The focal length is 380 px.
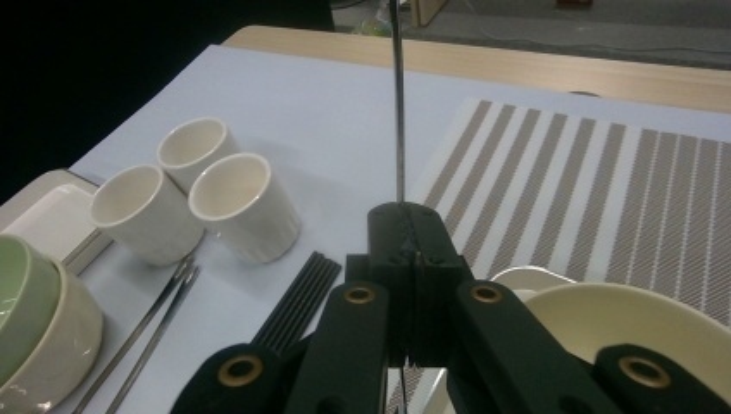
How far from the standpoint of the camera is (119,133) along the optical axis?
1.566ft

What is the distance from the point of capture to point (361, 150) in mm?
361

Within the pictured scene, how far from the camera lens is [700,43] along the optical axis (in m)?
1.314

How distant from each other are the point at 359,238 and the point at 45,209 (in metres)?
0.357

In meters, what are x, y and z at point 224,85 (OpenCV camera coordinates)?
(-0.185, -0.161, 0.493)

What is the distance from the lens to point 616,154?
0.974ft

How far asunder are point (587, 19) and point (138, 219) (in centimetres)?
183.9

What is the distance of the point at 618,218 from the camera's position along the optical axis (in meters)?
0.264

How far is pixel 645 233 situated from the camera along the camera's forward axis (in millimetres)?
253

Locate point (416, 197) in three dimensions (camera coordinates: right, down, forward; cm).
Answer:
(4.3, -0.8, 31.4)

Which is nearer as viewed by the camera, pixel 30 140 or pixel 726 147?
pixel 726 147

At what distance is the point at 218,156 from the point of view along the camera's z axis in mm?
301

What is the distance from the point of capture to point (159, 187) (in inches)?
11.26

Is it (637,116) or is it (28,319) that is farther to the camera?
(637,116)

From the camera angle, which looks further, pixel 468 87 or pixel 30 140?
pixel 30 140

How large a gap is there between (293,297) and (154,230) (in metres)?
0.122

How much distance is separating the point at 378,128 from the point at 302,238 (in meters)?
0.139

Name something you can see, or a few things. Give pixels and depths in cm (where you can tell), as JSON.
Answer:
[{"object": "cream bowl", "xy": [628, 318], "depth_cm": 17.4}, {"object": "metal spoon", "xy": [399, 104]}]
